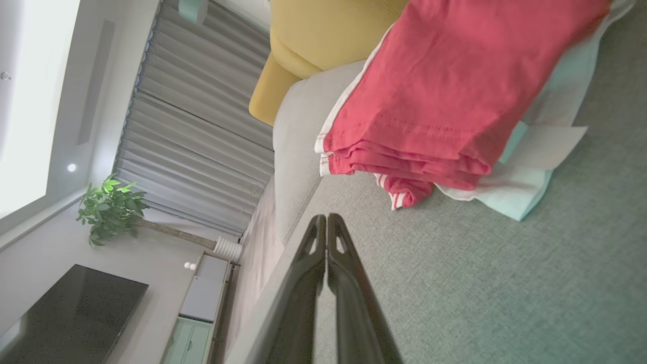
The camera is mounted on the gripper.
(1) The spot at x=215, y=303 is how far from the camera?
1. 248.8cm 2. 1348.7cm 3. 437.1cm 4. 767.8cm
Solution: 1. 248.8cm
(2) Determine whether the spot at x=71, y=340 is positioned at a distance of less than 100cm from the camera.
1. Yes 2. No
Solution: 2. No
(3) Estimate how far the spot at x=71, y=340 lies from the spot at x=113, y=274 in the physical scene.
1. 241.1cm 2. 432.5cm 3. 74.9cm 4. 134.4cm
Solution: 3. 74.9cm
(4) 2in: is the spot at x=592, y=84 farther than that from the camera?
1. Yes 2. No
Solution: 1. Yes
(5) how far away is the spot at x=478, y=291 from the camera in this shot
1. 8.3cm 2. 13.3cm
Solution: 2. 13.3cm
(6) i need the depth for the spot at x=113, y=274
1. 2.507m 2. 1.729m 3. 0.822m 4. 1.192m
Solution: 1. 2.507m
